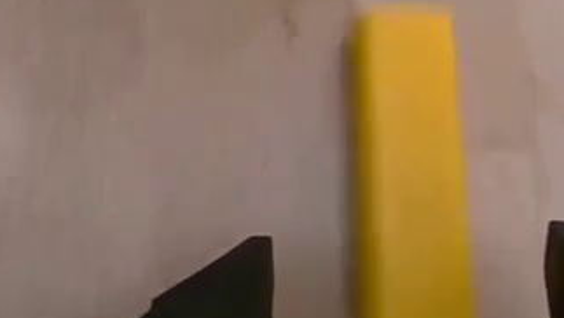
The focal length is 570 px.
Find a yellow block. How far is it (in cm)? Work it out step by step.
Pixel: (414, 240)
Edge pixels: (358, 172), (464, 169)
Size in pixels = √((464 − 358)² + (172 − 169)²) = 106 px
True size ≈ 2.4 cm
Distance = focal length × true size ÷ size in pixels = 570 × 2.4 ÷ 106 = 12.9 cm
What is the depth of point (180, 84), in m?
0.139
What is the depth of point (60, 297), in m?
0.124
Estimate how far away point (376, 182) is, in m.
0.125
